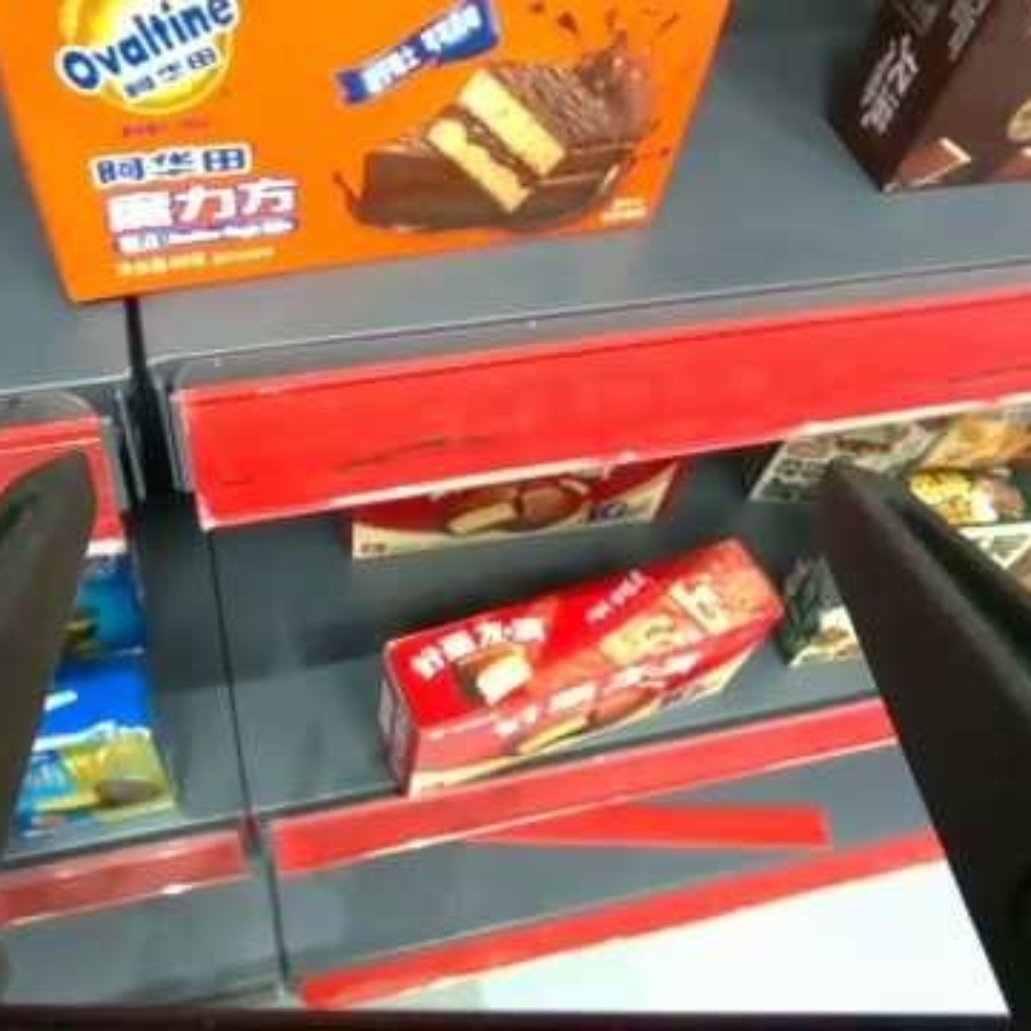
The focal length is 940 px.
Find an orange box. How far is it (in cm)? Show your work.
Position in the image: (262, 138)
Endpoints: (24, 150), (674, 150)
Size in pixels = 674 − 24 = 650 px
True size ≈ 17.2 cm
Distance = focal length × true size ÷ size in pixels = 940 × 17.2 ÷ 650 = 24.9 cm
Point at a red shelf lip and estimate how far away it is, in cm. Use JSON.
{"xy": [313, 442], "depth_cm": 26.0}
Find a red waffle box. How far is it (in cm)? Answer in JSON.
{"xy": [534, 674], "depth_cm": 53.4}
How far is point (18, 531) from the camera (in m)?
0.100
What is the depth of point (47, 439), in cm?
24.1
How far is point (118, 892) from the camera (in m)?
0.565
